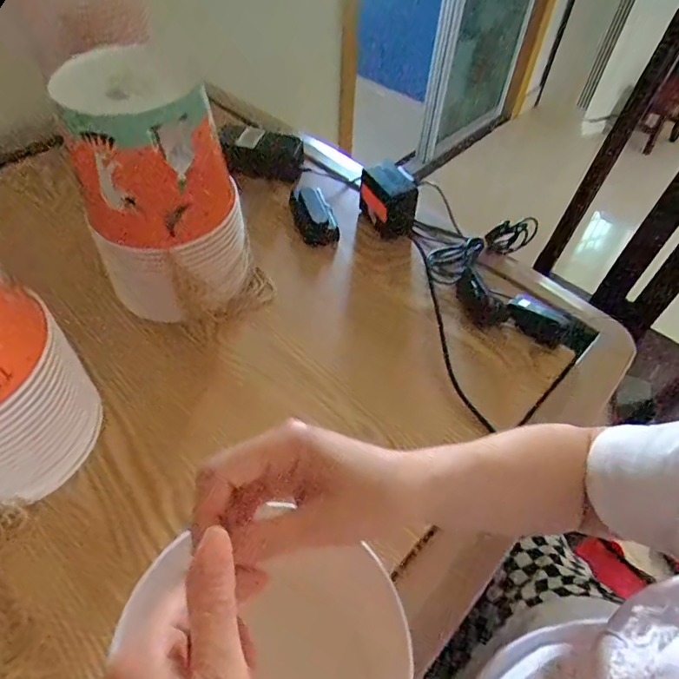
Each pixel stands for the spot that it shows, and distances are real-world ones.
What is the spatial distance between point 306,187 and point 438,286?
0.836 feet

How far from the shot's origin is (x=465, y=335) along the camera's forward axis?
585mm

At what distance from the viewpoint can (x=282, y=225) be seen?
68.9 centimetres

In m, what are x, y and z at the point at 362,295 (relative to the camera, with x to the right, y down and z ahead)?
(0.030, -0.057, 0.645)

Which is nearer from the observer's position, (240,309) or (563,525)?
(563,525)

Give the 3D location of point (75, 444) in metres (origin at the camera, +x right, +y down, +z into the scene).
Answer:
(-0.249, 0.099, 0.465)

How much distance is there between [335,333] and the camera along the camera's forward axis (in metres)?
0.60

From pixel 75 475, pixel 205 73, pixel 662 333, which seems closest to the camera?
pixel 75 475

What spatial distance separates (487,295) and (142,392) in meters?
0.40

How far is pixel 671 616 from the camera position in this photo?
28.2 centimetres

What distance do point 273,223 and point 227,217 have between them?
147mm

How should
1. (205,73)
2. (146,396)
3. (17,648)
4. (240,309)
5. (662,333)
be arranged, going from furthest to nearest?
(205,73), (662,333), (240,309), (146,396), (17,648)

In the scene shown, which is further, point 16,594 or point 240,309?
point 240,309

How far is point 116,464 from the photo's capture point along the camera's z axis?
474mm

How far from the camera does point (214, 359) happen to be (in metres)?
0.56

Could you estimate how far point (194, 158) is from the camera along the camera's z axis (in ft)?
1.52

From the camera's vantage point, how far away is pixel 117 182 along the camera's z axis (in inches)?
17.72

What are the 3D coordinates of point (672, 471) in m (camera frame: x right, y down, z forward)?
(0.205, 0.081, 0.305)

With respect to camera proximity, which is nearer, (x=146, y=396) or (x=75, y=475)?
(x=75, y=475)

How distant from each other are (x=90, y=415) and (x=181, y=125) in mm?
288

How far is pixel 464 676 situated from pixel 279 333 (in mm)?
411

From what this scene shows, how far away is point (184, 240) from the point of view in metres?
0.50

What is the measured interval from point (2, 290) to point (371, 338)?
37.0 centimetres
